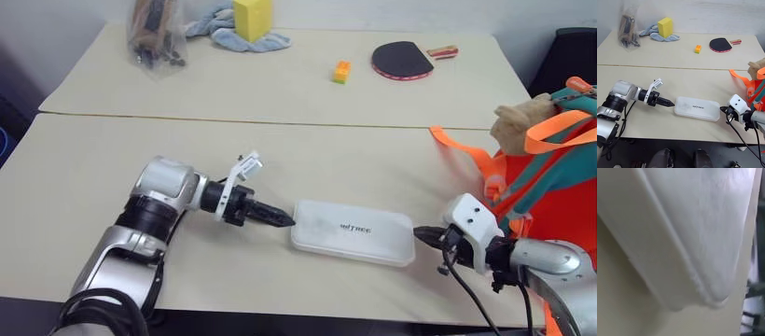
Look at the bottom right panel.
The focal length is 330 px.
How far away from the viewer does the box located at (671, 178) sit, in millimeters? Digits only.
100
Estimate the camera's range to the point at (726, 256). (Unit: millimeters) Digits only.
132
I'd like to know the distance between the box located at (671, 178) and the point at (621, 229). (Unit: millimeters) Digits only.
23
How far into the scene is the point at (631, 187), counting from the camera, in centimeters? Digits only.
9.5
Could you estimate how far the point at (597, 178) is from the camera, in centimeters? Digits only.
9.6
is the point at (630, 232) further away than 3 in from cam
Yes.
